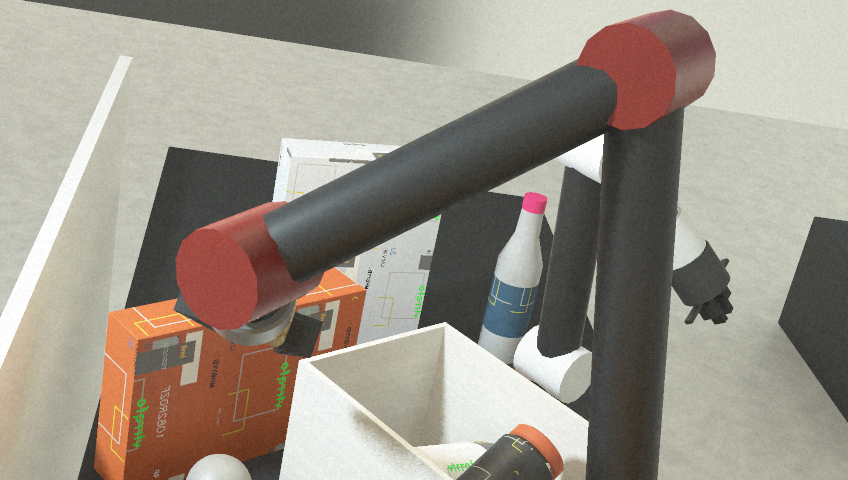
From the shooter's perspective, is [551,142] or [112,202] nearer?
[551,142]

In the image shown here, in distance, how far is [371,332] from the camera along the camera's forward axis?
5.190 ft

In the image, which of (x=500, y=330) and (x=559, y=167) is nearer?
(x=500, y=330)

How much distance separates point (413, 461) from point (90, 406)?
119.5cm

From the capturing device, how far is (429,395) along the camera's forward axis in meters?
1.409

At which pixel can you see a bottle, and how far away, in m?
(515, 283), 1.629 m

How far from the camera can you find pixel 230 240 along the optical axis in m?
0.796

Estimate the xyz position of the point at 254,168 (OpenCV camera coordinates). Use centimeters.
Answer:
(-28.7, -12.1, 213.3)

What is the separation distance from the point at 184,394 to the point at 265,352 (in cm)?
9.8

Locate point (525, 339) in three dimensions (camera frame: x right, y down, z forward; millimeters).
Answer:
(115, 113, 1424)

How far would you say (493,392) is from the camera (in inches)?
52.42

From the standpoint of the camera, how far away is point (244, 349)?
129.8cm

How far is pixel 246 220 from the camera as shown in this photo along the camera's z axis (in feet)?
2.696

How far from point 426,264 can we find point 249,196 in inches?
21.70

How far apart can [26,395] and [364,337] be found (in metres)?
0.415

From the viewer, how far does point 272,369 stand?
1.338 m

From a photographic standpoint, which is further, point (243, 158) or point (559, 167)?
point (559, 167)

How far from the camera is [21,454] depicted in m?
1.410
